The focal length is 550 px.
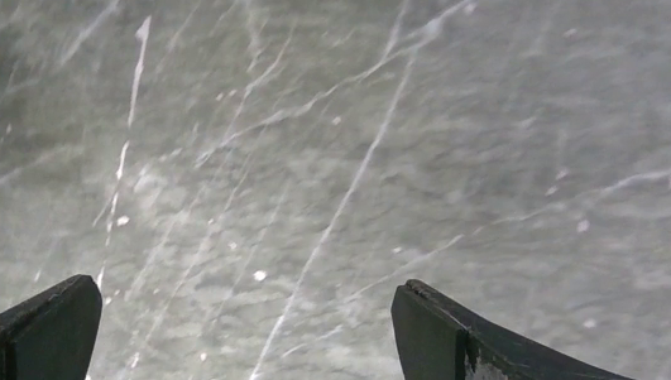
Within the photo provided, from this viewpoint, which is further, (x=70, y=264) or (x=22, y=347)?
(x=70, y=264)

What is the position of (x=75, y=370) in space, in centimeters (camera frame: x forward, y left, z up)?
(12.6, 6.4, -4.5)

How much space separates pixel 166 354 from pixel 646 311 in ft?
1.063

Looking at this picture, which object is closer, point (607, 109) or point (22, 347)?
point (22, 347)

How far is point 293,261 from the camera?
0.388 metres

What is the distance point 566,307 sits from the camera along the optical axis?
15.09 inches

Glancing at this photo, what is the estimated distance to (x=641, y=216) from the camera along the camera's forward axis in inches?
15.94

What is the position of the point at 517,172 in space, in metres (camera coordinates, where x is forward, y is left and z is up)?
(0.414, -0.128, 0.012)

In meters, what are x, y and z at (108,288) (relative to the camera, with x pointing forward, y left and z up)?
(0.378, 0.166, -0.071)

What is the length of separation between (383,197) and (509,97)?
0.404 ft

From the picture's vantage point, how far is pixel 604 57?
445mm

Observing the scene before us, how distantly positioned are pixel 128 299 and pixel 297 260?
0.411 ft

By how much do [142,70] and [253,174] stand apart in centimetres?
13.1

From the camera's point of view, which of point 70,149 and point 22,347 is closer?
point 22,347

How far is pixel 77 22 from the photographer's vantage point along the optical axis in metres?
0.449

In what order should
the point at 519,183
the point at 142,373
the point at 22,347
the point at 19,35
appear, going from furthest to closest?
the point at 19,35 → the point at 519,183 → the point at 142,373 → the point at 22,347

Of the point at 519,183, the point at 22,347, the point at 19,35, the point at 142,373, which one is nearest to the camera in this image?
the point at 22,347

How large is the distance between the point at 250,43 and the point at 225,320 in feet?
0.723

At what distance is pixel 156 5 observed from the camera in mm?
455

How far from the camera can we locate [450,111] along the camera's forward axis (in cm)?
42.8

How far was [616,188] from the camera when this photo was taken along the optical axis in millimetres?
411

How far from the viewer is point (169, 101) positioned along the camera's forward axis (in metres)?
0.427

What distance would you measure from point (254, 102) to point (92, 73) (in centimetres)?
13.8
